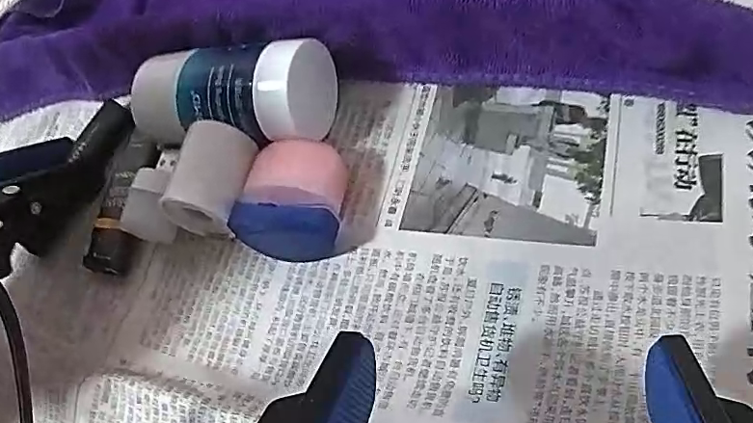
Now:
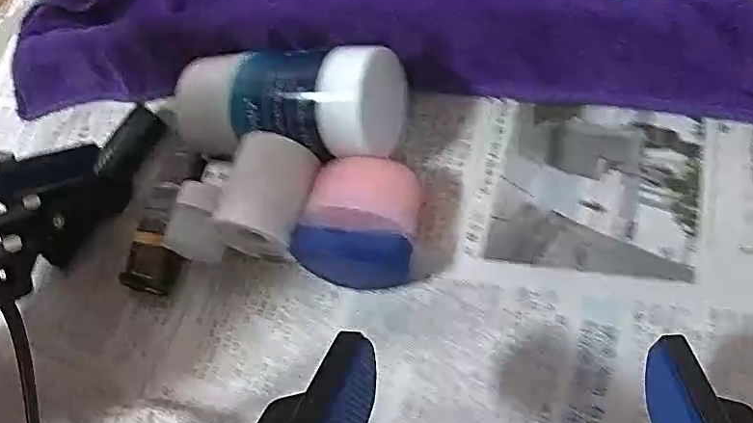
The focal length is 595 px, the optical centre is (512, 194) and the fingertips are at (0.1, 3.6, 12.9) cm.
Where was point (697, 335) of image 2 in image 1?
[599, 296]
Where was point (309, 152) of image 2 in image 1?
[247, 137]
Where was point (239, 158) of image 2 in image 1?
[185, 145]
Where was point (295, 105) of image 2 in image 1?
[234, 94]
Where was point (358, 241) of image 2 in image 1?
[289, 216]
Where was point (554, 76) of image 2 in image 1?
[474, 61]
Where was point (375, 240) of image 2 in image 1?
[304, 215]
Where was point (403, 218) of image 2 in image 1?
[331, 194]
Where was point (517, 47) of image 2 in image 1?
[439, 36]
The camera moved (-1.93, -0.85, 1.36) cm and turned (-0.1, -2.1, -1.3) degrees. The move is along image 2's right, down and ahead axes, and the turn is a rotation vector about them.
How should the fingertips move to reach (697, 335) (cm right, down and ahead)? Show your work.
In image 1: (599, 296)
Lens distortion: too large to triangulate
Depth by eye ≈ 14.6 cm
Right of the camera ≈ 4.8 cm
Down from the camera ≈ 3.7 cm
From the fingertips = (right, down, depth) − fingertips = (4.8, 3.7, 14.6) − (0.1, 3.6, 12.9) = (4.7, 0.1, 1.7) cm
Is that point where the fingertips would close? no
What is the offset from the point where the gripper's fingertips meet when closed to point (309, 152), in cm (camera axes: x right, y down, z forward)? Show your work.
In image 1: (247, 137)
Lens distortion: too large to triangulate
Depth by eye ≈ 17.6 cm
Right of the camera ≈ -6.3 cm
Down from the camera ≈ -1.3 cm
From the fingertips = (right, down, depth) − fingertips = (-6.3, -1.3, 17.6) − (0.1, 3.6, 12.9) = (-6.4, -4.9, 4.7) cm
Is that point where the fingertips would close? no
